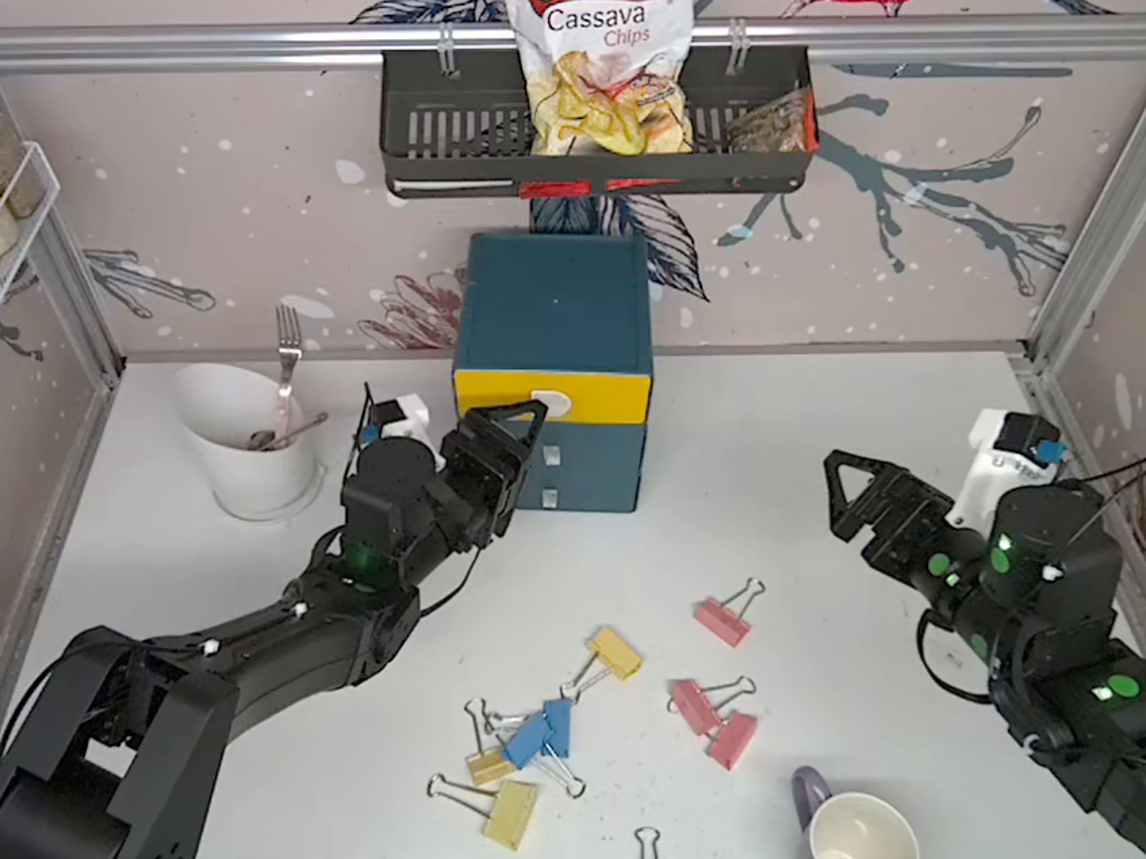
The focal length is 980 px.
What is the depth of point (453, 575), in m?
0.78
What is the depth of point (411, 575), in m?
0.74
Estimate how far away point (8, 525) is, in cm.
112.6
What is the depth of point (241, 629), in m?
0.59
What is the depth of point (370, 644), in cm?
67.5
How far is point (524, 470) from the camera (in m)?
0.79
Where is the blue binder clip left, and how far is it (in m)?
(535, 729), 0.905 m
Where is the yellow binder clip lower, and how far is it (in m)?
(510, 810), 0.859 m
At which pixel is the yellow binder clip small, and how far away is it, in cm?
(487, 760), 89.5 cm
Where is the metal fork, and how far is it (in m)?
(290, 319), 1.034 m
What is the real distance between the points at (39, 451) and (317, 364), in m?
0.35
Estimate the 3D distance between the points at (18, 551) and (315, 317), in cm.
43.5
